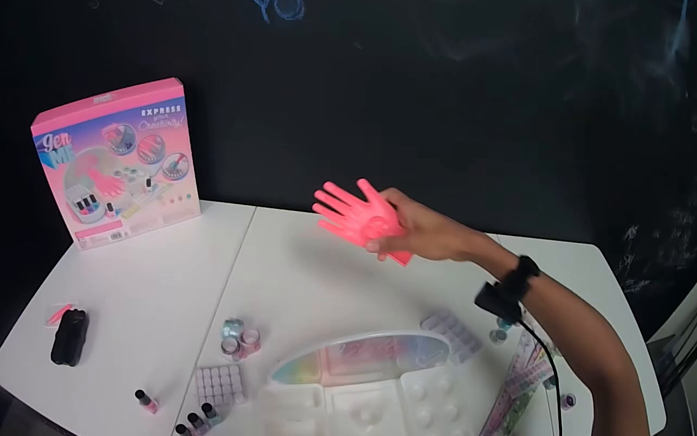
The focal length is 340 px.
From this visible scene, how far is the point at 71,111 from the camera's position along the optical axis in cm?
41.9

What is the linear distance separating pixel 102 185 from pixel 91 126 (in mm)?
126

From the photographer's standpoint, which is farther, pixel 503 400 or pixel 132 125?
pixel 132 125

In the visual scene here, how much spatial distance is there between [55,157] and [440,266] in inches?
30.40

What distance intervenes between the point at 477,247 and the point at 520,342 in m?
0.300

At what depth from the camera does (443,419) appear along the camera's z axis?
38.9cm

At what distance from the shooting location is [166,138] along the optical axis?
548mm

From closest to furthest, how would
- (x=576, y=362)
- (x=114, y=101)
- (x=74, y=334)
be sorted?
(x=576, y=362)
(x=74, y=334)
(x=114, y=101)

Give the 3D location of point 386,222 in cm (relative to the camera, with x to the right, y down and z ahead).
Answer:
(5.3, 0.6, 46.1)

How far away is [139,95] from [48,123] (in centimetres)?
18.4

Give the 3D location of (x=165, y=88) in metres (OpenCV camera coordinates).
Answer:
(-0.321, -0.237, 0.502)

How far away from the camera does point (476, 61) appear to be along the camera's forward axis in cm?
52.8

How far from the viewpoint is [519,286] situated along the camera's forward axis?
1.334 feet

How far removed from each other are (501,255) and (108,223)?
2.304 ft

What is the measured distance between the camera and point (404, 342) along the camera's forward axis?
0.475 m

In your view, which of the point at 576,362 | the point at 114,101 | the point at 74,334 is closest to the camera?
the point at 576,362

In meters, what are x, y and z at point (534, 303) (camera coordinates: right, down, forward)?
(0.222, 0.098, 0.338)

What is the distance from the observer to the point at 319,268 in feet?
2.038

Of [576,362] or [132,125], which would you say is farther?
[132,125]

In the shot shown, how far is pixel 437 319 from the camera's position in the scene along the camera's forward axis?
563 mm

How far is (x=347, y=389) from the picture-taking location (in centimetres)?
41.8

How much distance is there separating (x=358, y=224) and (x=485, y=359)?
1.068 feet
